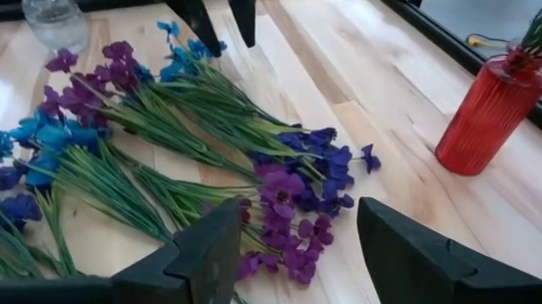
Calculate the distance from the spot at (x=181, y=21) to the spot at (x=355, y=140). Answer in meters.

Around 0.398 m, point to point.

In terms of depth, which comes first from the camera: the spot at (x=181, y=21) or the spot at (x=112, y=199)?

The spot at (x=112, y=199) sits closer.

Report the depth value at the spot at (x=355, y=140). Answer in meters.

0.373 m or so.

